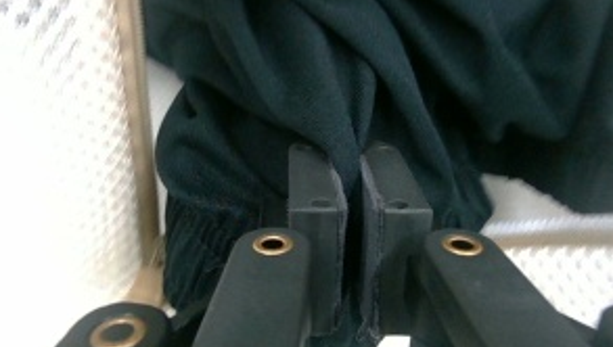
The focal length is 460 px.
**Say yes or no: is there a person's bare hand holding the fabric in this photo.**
No, gripper jaws are there instead.

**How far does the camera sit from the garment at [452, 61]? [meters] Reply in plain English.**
The camera's distance to the garment at [452, 61] comes out to 0.119 m.

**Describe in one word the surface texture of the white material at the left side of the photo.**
Bumpy

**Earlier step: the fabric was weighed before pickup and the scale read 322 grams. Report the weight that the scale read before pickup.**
The scale read 322 grams.

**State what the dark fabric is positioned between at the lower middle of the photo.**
The dark fabric is between the two gripper jaws.

